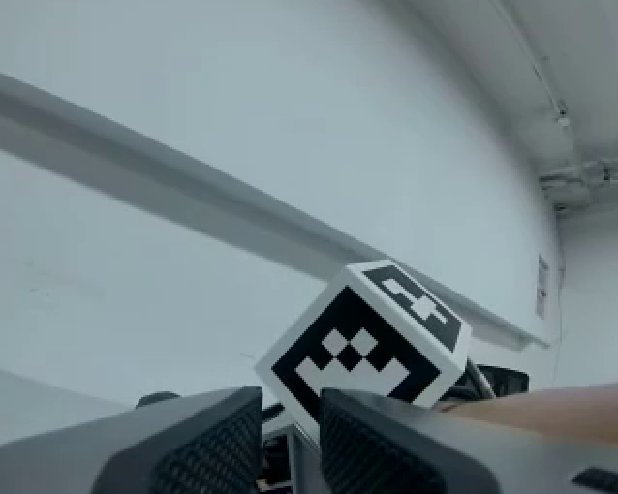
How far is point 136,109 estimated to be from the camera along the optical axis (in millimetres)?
648

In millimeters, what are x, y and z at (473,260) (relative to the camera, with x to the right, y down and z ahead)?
(890, 71, 1472)

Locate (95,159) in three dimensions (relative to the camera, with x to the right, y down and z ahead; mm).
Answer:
(-597, -250, 693)

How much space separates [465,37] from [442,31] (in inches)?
6.06

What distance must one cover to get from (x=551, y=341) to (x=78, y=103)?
3.635 m

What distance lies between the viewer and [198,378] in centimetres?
81.3

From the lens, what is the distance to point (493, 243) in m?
1.629

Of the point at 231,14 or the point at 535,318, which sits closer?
the point at 231,14

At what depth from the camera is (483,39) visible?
1.482m

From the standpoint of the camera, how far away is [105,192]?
2.319 ft

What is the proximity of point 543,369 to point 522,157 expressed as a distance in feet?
6.414

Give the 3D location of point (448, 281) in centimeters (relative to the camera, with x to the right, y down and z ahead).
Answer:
(66.4, 16.4, 131.9)

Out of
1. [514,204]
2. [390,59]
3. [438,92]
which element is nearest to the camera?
[390,59]

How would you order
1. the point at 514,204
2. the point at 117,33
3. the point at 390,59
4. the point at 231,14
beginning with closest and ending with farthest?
the point at 117,33
the point at 231,14
the point at 390,59
the point at 514,204

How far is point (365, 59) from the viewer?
3.744 feet

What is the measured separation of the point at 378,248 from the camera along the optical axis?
1072mm

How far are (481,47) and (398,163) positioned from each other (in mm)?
1250

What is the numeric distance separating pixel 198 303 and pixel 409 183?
959 millimetres

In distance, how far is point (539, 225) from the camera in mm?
2242

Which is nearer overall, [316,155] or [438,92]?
[316,155]

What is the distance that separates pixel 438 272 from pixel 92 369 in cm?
135.9

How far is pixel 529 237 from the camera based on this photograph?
2057mm

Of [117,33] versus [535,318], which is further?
[535,318]
